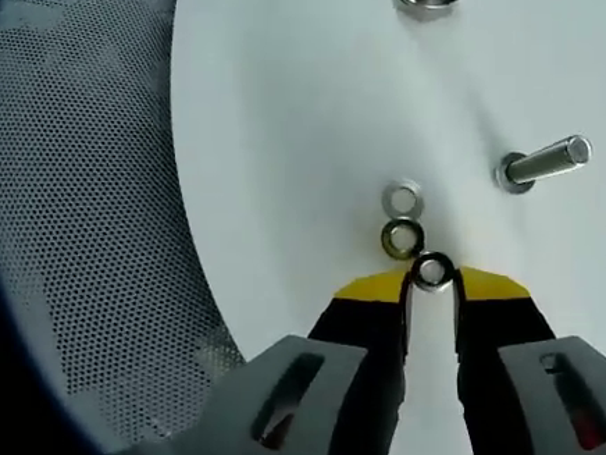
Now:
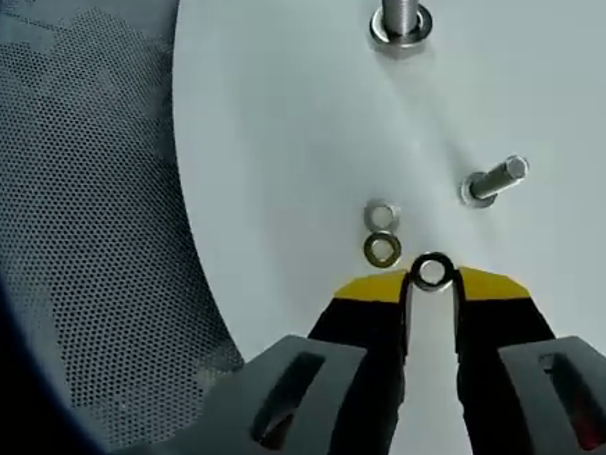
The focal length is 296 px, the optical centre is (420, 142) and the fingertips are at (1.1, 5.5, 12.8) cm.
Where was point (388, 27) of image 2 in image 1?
out of view
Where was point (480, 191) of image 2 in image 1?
[518, 175]
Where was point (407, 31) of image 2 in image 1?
out of view
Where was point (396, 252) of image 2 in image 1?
[419, 241]
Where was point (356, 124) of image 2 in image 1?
[375, 94]
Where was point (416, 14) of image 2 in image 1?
out of view
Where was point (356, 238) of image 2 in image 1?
[372, 226]
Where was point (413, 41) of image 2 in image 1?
[442, 2]
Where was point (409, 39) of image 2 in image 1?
[437, 0]
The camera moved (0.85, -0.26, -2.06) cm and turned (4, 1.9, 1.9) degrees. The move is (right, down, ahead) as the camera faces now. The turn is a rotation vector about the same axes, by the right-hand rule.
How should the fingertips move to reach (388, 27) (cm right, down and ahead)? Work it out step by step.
Same point in image 1: out of view, so can't triangulate
Depth by eye: about 15.8 cm
Right of the camera: about -1.8 cm
Down from the camera: about -6.5 cm
Offset = (right, down, depth) - fingertips = (-1.8, -6.5, 15.8) - (1.1, 5.5, 12.8) = (-2.9, -12.0, 3.0) cm
Would closing now pinch that exact spot? no
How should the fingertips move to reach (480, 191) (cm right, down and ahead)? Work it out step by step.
Same point in image 1: (518, 175)
Lens distortion: small
Corrected for the turn = (518, 175) rotated by (-4, -1.9, -1.9) degrees = (510, 193)
Shift in x = 510 - 480 = 30 px
Pixels from centre = 510 - 420 = 90 px
Depth = (focal length * move right - pixels from centre * move ahead) / shift = (296 * 0.85 - 90 * (-2.06)) / 30 = (251.6 - (-185.4)) / 30 = 437 / 30 = 14.6 cm
Right of the camera = (x - centre x) * depth / focal length = (480 - 420) * 14.6 / 296 = 3.0 cm
Down from the camera = (y - centre y) * depth / focal length = (191 - 142) * 14.6 / 296 = 2.4 cm
Offset = (right, down, depth) - fingertips = (3.0, 2.4, 14.6) - (1.1, 5.5, 12.8) = (1.9, -3.1, 1.8) cm
Would closing now pinch that exact spot? no
